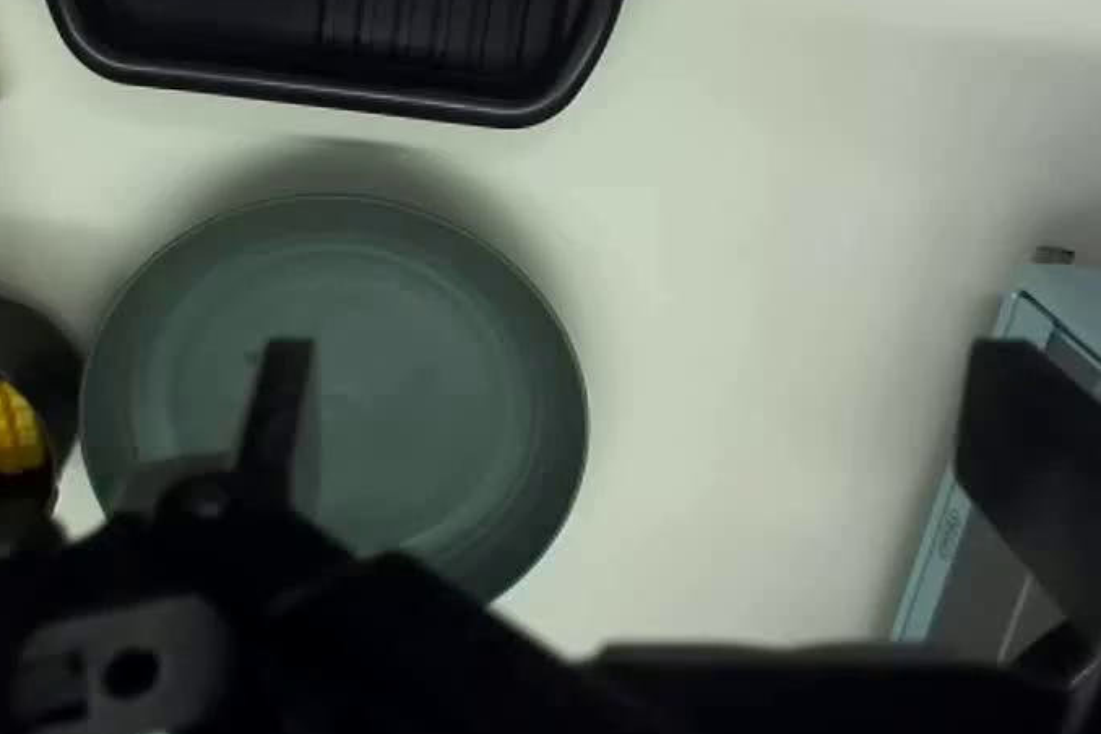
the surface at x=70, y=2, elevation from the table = 0.9 inches
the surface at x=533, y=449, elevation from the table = 0.9 inches
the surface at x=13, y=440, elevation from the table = 2.6 inches
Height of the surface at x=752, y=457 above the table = 0.0 inches
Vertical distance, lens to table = 21.5 inches
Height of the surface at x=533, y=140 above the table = 0.0 inches
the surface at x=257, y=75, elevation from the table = 0.8 inches
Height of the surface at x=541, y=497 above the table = 1.2 inches
